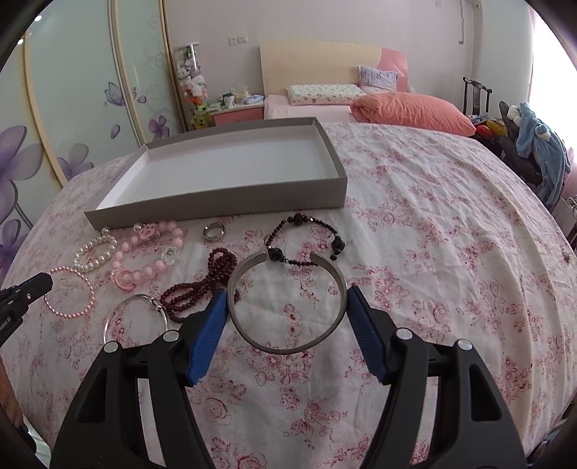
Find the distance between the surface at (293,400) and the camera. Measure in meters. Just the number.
0.103
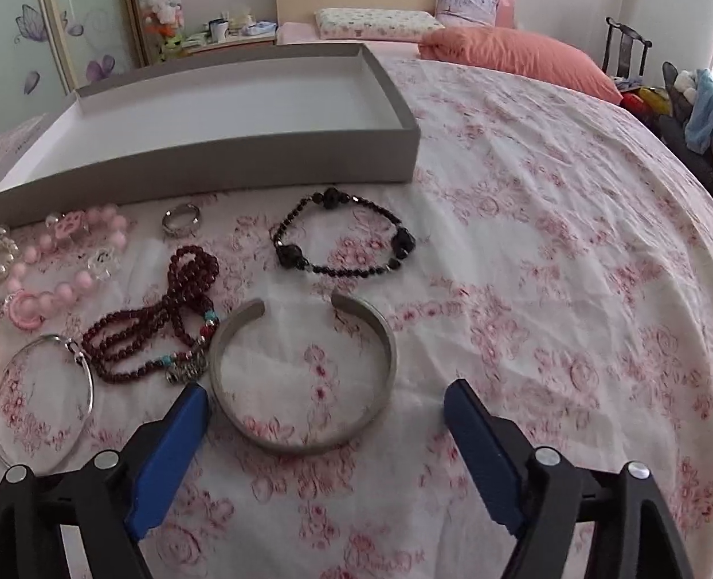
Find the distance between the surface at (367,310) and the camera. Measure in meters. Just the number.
0.134
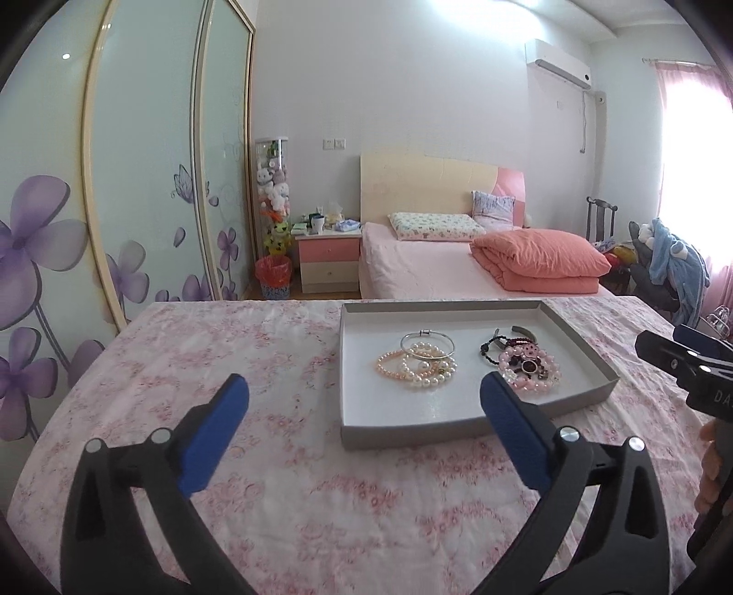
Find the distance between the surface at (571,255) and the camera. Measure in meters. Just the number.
1.116
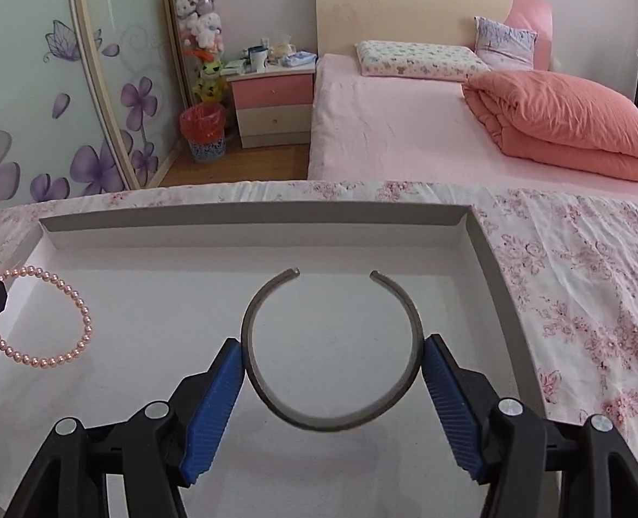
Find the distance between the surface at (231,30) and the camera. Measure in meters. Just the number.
1.618
